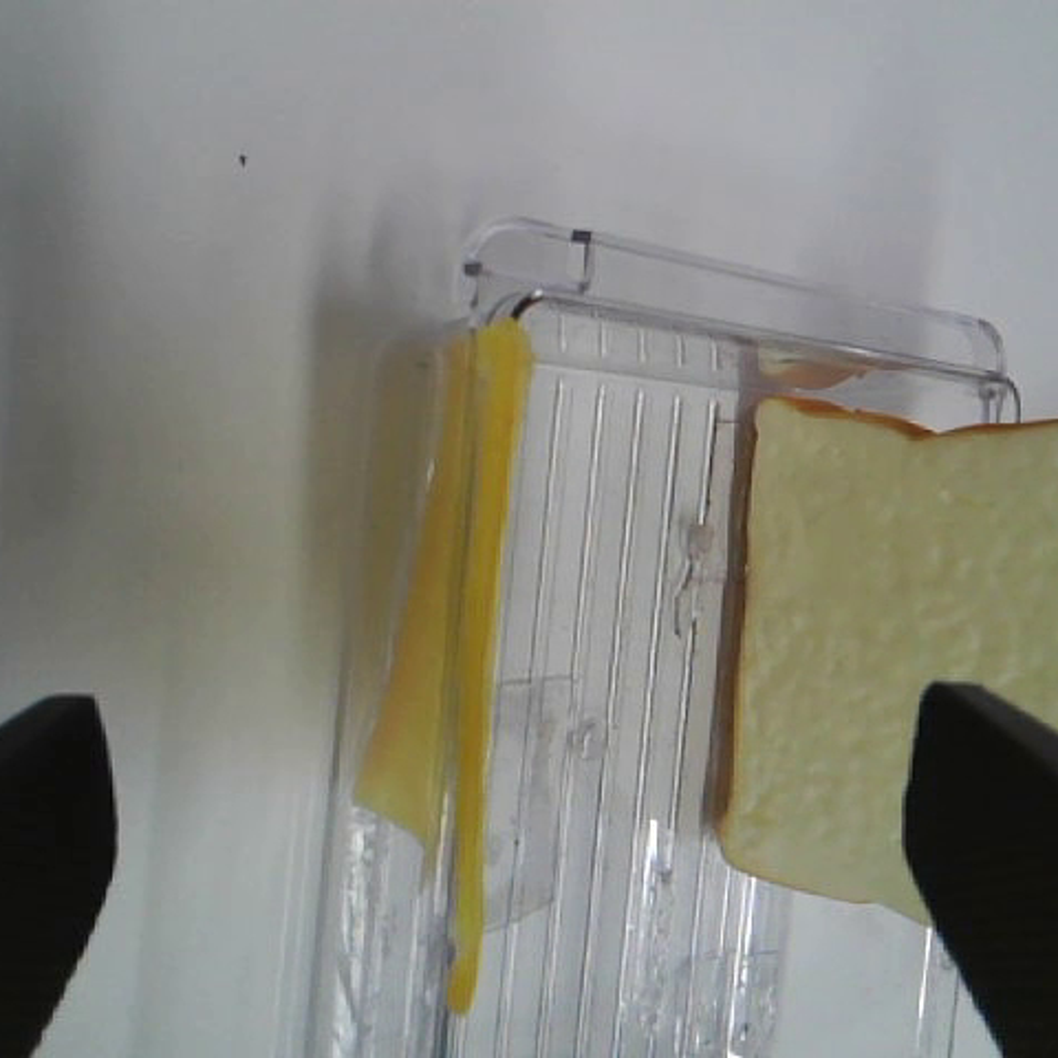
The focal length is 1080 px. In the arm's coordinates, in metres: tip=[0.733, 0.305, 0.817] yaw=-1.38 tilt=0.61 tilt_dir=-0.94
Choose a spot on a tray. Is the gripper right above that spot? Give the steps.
Tray: at (629, 946)
Where the gripper would land: (240, 607)
Error right in the image ≈ 0.090 m
Error up in the image ≈ -0.089 m
Image right, in the arm's axes = (cos(yaw), sin(yaw)) = (cos(-1.38), sin(-1.38)) = (0.190, -0.982)
Image up, in the arm's axes = (-sin(yaw), cos(yaw)) = (0.982, 0.190)
Move = error right × image right + error up × image up = 0.090 × (0.190, -0.982) + (-0.089) × (0.982, 0.190) = (-0.070, -0.105) m
Target = tip + move = (0.733, 0.305) + (-0.070, -0.105) = (0.663, 0.200) m
Distance to move = √((-0.070)² + (-0.105)²) = 0.126 m
Lined up (within 0.02 m)? 0.126 ≥ 0.02, so no
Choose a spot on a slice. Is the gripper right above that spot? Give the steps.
Slice: at (1034, 563)
Where the gripper would land: (240, 607)
Error right in the image ≈ 0.130 m
Error up in the image ≈ 0.008 m
Image right, in the arm's axes = (cos(yaw), sin(yaw)) = (cos(-1.38), sin(-1.38)) = (0.190, -0.982)
Image up, in the arm's axes = (-sin(yaw), cos(yaw)) = (0.982, 0.190)
Move = error right × image right + error up × image up = 0.130 × (0.190, -0.982) + 0.008 × (0.982, 0.190) = (0.033, -0.126) m
Target = tip + move = (0.733, 0.305) + (0.033, -0.126) = (0.766, 0.179) m
Distance to move = √(0.033² + (-0.126)²) = 0.130 m
Lined up (within 0.02 m)? 0.130 ≥ 0.02, so no
